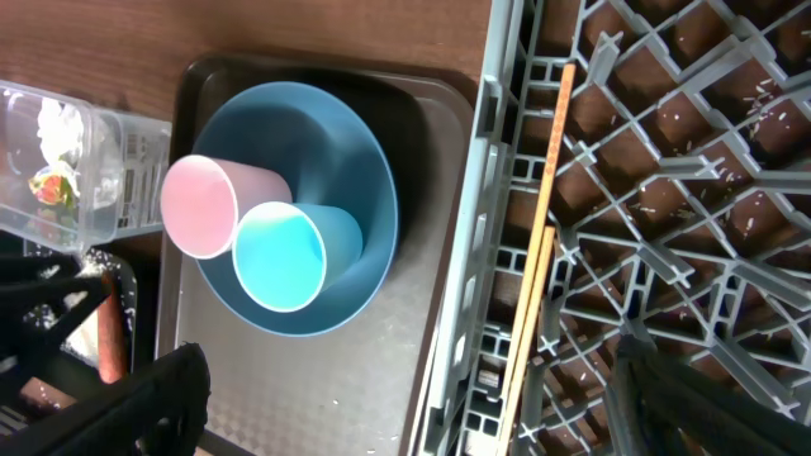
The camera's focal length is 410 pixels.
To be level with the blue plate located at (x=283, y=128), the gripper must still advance 28.6 cm.
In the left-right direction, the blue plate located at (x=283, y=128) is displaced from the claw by 10.5 cm left.
